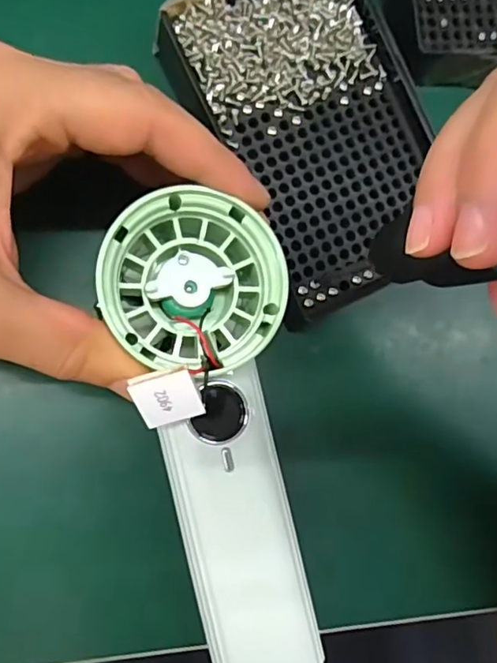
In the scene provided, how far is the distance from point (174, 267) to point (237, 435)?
0.062m

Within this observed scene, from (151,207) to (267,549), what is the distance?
0.406 feet

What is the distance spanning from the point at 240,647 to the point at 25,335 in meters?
0.130

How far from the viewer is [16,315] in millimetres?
156

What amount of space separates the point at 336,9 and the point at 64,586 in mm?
269

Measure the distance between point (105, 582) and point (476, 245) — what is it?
19.4 centimetres

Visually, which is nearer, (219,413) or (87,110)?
(87,110)

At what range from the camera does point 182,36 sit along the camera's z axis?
23.3 centimetres

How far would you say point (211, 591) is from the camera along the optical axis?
0.620 feet

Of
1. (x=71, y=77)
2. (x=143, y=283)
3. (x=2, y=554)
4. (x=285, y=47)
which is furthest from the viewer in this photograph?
(x=285, y=47)

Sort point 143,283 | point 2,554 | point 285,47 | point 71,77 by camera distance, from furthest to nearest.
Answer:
point 285,47 → point 2,554 → point 143,283 → point 71,77

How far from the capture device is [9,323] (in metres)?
0.156

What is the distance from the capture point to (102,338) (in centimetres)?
17.0

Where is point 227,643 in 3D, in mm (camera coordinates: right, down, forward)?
(-7, 110, 187)

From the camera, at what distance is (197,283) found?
193mm

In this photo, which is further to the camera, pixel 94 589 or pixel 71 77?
pixel 94 589

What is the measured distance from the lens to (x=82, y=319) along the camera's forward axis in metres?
0.169

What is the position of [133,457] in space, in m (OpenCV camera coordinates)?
(-0.049, 0.054, 0.233)

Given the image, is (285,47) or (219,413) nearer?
(219,413)

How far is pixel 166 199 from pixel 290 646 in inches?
6.33

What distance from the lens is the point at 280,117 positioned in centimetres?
24.4

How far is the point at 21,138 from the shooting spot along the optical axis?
152 mm

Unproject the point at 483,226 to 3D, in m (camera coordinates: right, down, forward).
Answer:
(0.049, -0.022, 0.124)
